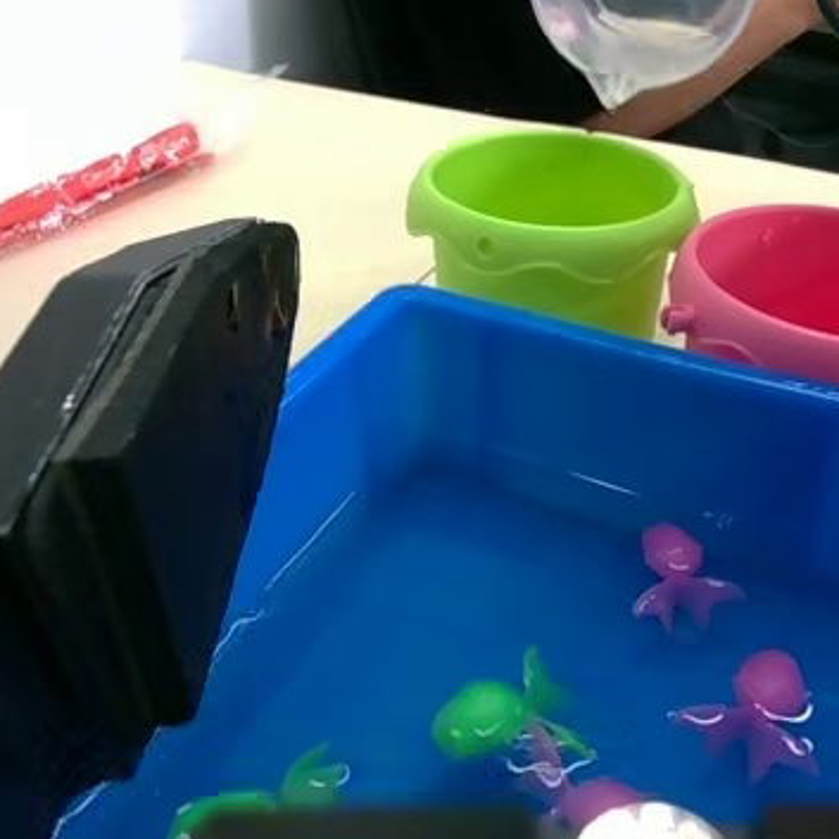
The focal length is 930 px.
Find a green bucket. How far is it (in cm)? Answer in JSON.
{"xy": [595, 207], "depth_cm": 41.9}
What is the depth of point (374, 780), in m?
0.229
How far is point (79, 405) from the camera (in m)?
0.060
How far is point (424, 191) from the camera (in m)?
0.362
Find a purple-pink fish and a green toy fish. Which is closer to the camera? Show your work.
Purple-pink fish: pixel (673, 552), depth ≈ 29.1 cm
Green toy fish: pixel (490, 716), depth ≈ 23.5 cm
Compare the depths: 23.5 < 29.1
Closer: green toy fish
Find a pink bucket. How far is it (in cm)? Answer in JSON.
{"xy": [811, 291], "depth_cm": 37.4}
